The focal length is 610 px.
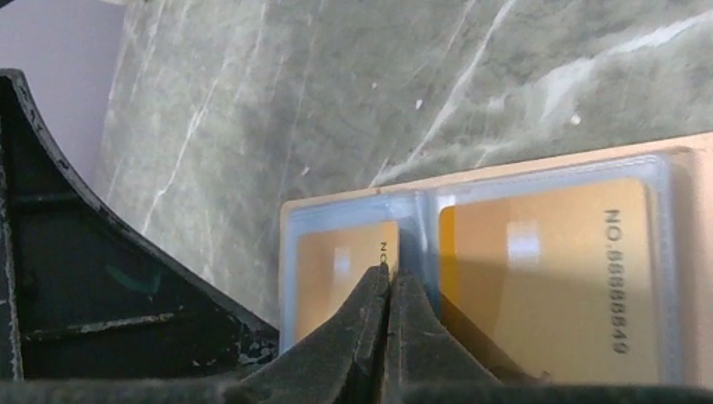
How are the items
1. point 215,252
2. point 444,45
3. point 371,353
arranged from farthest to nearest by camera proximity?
point 215,252, point 444,45, point 371,353

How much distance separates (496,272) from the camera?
130mm

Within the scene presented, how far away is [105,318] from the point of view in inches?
6.49

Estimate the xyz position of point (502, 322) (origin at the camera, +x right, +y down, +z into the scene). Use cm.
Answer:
(3.1, 2.6, 12.7)

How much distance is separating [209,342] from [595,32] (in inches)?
5.18

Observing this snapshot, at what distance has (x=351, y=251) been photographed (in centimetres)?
17.4

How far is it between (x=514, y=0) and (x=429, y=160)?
0.045 m

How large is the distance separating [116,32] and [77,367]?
14.24 inches

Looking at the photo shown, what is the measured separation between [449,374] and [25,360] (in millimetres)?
119

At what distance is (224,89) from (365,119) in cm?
11.7

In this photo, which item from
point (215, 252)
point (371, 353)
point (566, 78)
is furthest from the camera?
point (215, 252)

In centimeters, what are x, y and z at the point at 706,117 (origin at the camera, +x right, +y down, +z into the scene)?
(6.1, -1.5, 9.9)

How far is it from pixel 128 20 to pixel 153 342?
1.092 feet

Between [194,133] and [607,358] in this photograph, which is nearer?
[607,358]

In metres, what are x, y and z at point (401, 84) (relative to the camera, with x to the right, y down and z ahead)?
(0.013, -0.033, 0.172)

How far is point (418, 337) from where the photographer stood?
0.097 meters

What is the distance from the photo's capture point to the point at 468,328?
0.440 feet

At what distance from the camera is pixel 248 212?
0.827 ft

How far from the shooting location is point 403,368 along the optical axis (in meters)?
0.084

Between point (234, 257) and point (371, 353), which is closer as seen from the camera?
point (371, 353)

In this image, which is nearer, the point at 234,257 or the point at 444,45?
the point at 444,45

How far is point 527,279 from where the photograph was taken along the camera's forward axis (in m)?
0.122

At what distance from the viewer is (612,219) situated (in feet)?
0.349
